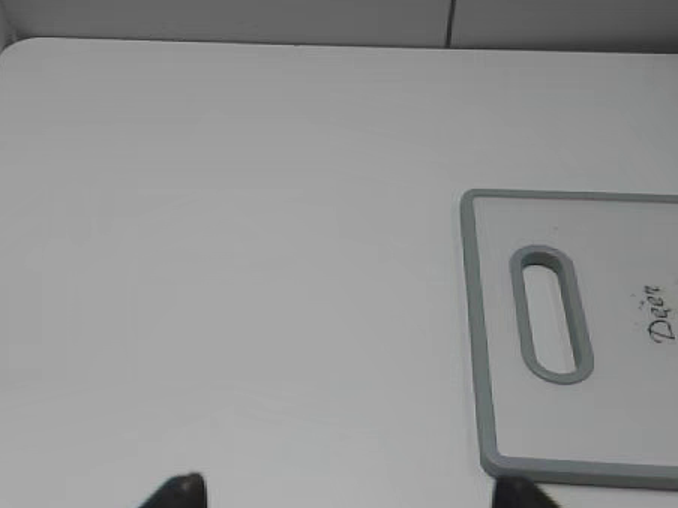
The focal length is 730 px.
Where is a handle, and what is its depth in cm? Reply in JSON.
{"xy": [534, 255], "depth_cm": 47.8}
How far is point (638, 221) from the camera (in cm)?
49.8
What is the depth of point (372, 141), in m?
0.57
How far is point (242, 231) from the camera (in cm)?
50.1
